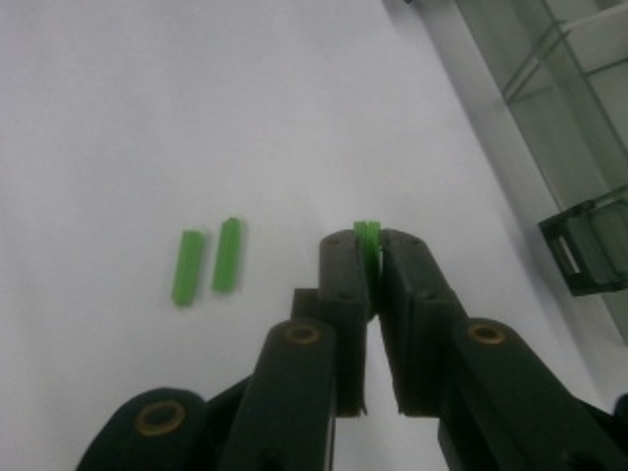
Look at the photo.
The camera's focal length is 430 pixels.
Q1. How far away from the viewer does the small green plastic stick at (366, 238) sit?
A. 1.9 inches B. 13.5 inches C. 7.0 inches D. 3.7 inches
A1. D

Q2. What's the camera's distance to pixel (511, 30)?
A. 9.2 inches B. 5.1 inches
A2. B

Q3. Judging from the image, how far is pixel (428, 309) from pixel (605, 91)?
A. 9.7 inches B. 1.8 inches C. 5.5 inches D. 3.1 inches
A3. C

